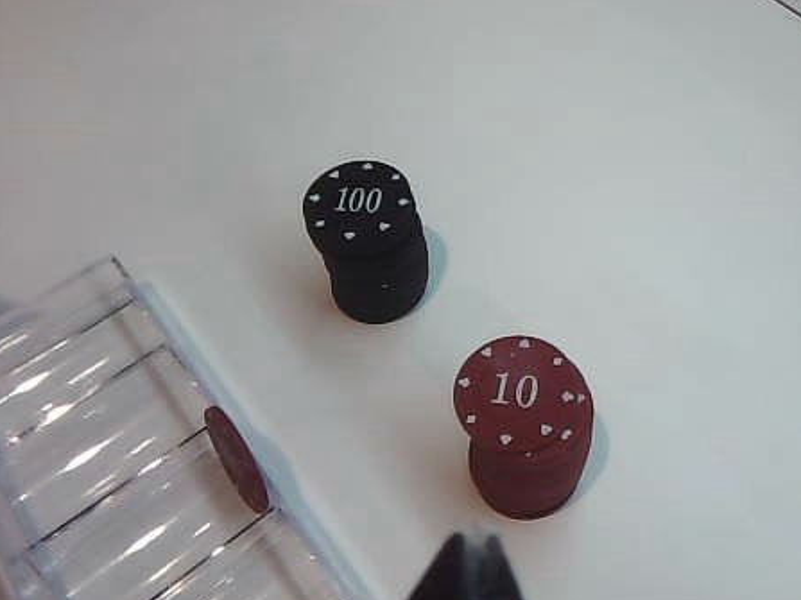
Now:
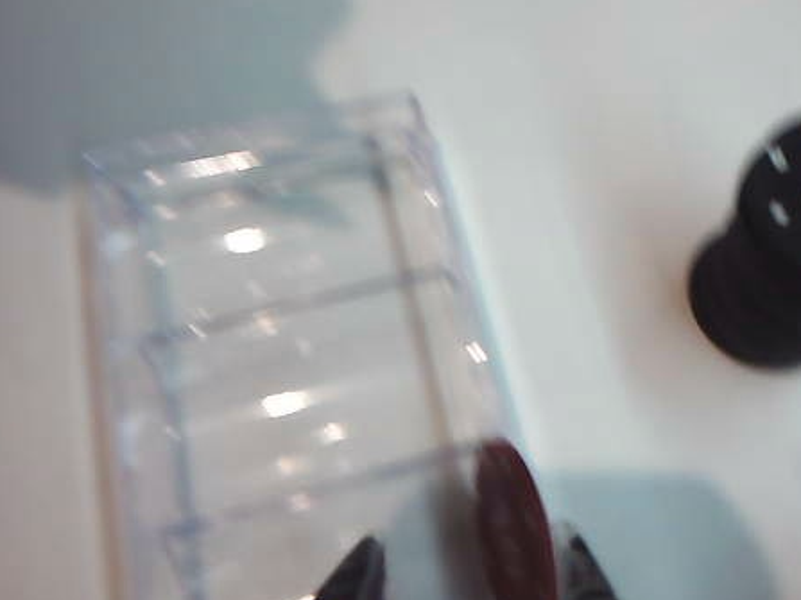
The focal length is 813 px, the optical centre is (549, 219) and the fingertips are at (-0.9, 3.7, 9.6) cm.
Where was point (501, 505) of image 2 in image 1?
[220, 440]
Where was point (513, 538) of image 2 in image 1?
[231, 454]
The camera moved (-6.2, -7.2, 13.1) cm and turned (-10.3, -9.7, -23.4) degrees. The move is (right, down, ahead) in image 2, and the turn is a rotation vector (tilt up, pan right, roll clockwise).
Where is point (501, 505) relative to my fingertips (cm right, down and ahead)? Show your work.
Match in image 1: (220, 440)
Lens distortion: small
Without the rotation = (220, 440) rotated by (10.3, 9.7, 23.4) degrees = (346, 175)
Shift in y = 175 - 505 = -330 px
Pixels from centre = 175 - 219 = -44 px
Depth = (focal length × move down - pixels from centre × move ahead) / shift = (813 × (-7.2) - (-44) × 13.1) / (-330) = (-5853.6 - (-576.4)) / (-330) = -5277.2 / (-330) = 16.0 cm
Right of the camera = (x - centre x) × depth / focal length = (501 - 549) × 16.0 / 813 = -0.9 cm
Down from the camera = (y - centre y) × depth / focal length = (505 - 219) × 16.0 / 813 = 5.6 cm
Offset = (right, down, depth) - fingertips = (-0.9, 5.6, 16.0) - (-0.9, 3.7, 9.6) = (0.0, 1.9, 6.4) cm
Would the fingertips close on that exact spot? no
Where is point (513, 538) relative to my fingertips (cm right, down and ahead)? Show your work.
Match in image 1: (231, 454)
Lens distortion: small
Without the rotation = (231, 454) rotated by (10.3, 9.7, 23.4) degrees = (350, 190)
Shift in y = 190 - 538 = -348 px
Pixels from centre = 190 - 219 = -29 px
Depth = (focal length × move down - pixels from centre × move ahead) / shift = (813 × (-7.2) - (-29) × 13.1) / (-348) = (-5853.6 - (-379.9)) / (-348) = -5473.7 / (-348) = 15.7 cm
Right of the camera = (x - centre x) × depth / focal length = (513 - 549) × 15.7 / 813 = -0.7 cm
Down from the camera = (y - centre y) × depth / focal length = (538 - 219) × 15.7 / 813 = 6.2 cm
Offset = (right, down, depth) - fingertips = (-0.7, 6.2, 15.7) - (-0.9, 3.7, 9.6) = (0.2, 2.5, 6.1) cm
Would the fingertips close on that exact spot? no
